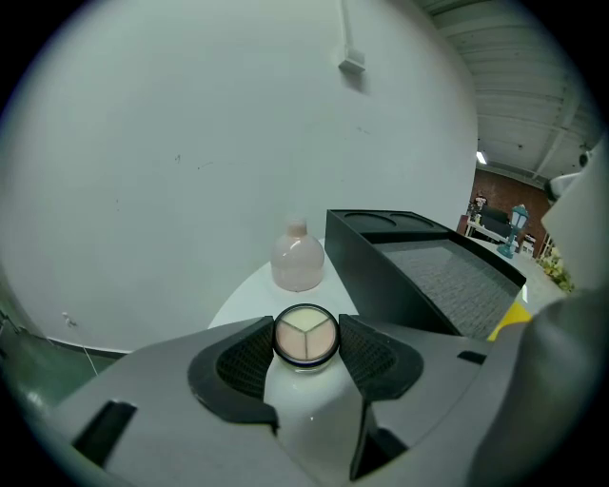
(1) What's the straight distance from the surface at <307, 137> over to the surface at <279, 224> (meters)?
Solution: 0.288
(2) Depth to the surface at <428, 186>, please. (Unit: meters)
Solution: 0.676
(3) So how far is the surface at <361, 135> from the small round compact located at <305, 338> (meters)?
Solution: 0.600
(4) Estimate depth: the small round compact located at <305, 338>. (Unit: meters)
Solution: 0.085
